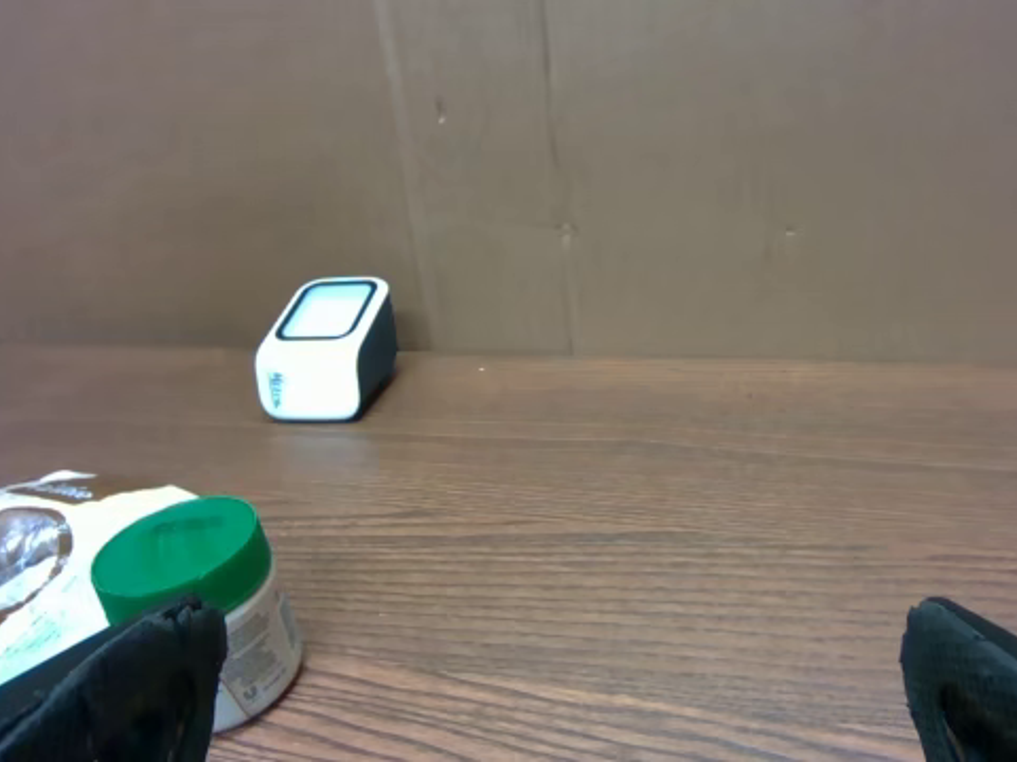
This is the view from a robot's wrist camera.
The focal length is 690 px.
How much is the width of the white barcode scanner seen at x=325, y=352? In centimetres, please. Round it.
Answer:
11 centimetres
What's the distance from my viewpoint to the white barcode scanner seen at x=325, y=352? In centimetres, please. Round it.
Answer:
55 centimetres
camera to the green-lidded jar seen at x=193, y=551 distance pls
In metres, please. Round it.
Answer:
0.29 metres
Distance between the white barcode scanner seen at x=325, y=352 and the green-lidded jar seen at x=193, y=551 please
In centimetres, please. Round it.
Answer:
28 centimetres
